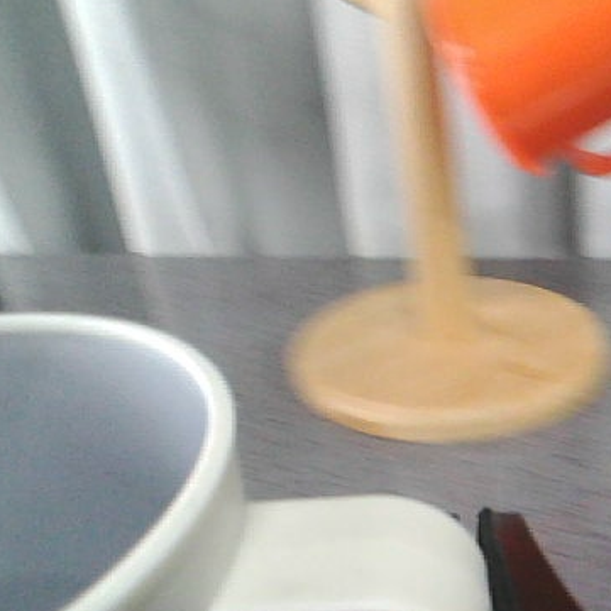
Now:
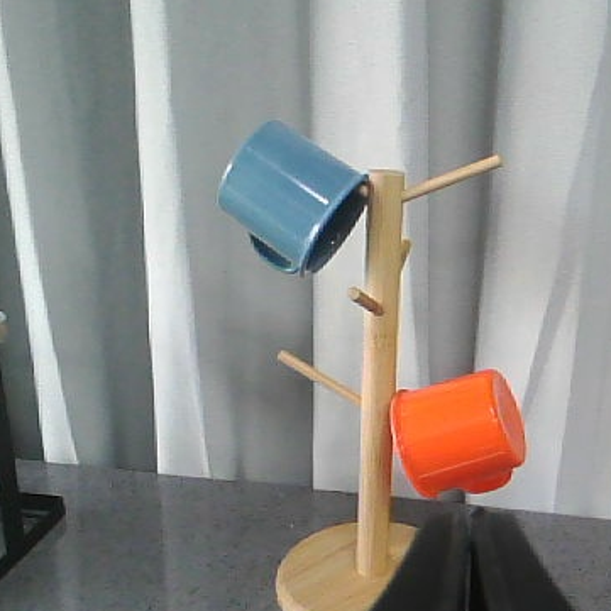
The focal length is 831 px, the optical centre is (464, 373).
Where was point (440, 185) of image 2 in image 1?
out of view
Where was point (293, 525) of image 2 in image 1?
[325, 297]
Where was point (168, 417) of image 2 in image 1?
[133, 165]
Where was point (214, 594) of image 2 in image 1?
hidden
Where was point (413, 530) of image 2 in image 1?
[509, 284]
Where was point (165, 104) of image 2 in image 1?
out of view
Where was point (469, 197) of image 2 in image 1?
out of view
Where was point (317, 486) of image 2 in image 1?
[361, 254]
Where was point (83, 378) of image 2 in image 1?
[9, 120]
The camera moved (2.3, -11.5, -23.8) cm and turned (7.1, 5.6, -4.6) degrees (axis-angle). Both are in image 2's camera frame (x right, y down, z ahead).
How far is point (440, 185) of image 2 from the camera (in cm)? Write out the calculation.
In image 1: out of view, so can't triangulate
Estimated depth: about 48.9 cm
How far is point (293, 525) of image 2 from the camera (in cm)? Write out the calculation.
In image 1: (325, 297)
Lens distortion: small
With the camera's turn undone = (325, 297) rotated by (-7.1, -5.6, 4.6) degrees = (243, 385)
Shift in y = 385 - 525 = -140 px
Pixels from centre = 385 - 373 = 12 px
Depth = (focal length * move down - pixels from centre * move ahead) / shift = (831 * (-11.5) - 12 * (-23.8)) / (-140) = (-9556.5 - (-285.6)) / (-140) = -9270.9 / (-140) = 66.2 cm
